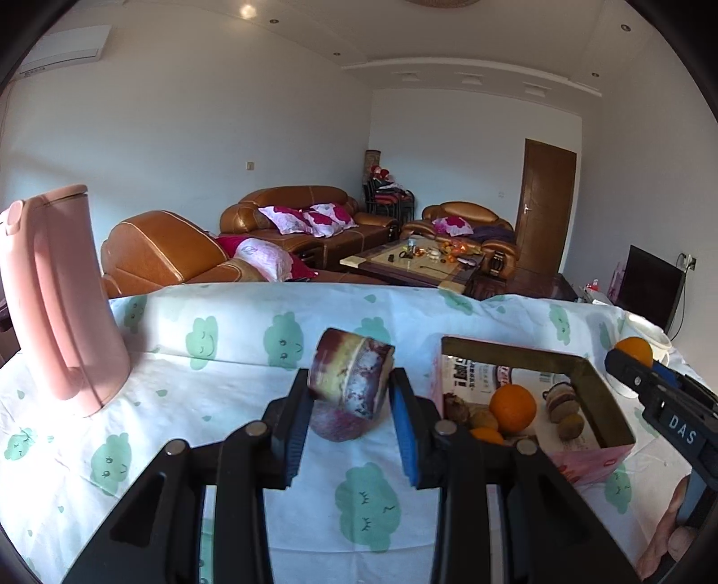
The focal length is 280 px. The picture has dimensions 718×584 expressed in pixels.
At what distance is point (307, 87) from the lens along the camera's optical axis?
8.539ft

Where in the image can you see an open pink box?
(593, 458)

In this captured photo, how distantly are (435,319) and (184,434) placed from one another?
278 mm

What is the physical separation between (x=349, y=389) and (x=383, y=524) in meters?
0.119

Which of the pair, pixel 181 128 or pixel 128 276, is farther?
pixel 181 128

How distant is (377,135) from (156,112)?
366.2 centimetres

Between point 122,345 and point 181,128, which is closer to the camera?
point 122,345

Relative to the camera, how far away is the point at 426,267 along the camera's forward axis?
171.3cm

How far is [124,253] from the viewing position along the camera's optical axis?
102.2 cm

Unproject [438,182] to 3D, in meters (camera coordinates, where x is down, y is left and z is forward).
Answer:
(-2.000, -1.401, 3.907)

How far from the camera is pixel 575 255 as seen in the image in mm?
2978

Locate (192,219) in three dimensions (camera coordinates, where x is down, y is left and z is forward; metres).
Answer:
(-0.788, 1.415, 2.064)

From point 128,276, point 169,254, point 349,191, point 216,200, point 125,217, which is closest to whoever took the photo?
point 169,254

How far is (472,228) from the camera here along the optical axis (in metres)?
3.349

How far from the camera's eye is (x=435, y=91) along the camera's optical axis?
3309mm

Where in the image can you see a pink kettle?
(59,306)

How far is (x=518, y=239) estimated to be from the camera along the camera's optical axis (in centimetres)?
367.8

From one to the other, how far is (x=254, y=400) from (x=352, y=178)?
4.387m

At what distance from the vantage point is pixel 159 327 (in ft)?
0.897

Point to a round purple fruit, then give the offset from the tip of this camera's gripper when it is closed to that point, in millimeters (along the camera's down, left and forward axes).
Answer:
(334,427), offset (51, 11, 52)
